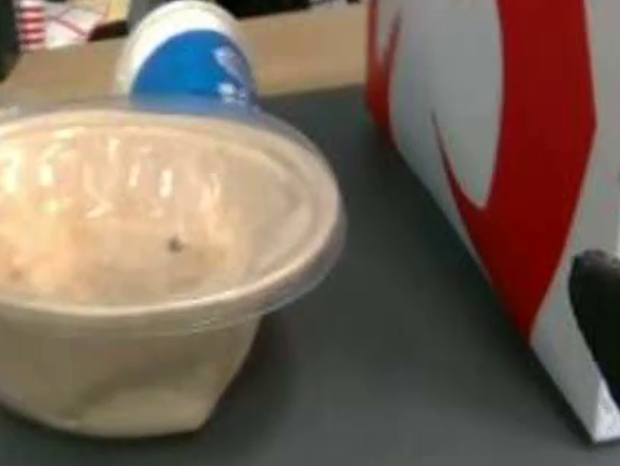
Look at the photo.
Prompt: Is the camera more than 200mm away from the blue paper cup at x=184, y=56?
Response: yes

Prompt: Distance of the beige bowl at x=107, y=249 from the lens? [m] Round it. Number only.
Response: 0.33

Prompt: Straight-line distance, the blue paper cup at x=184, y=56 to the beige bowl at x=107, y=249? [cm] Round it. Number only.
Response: 11

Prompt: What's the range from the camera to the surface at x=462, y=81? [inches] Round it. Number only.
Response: 13

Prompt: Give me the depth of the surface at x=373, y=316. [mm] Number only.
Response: 330

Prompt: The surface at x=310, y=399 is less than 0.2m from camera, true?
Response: no

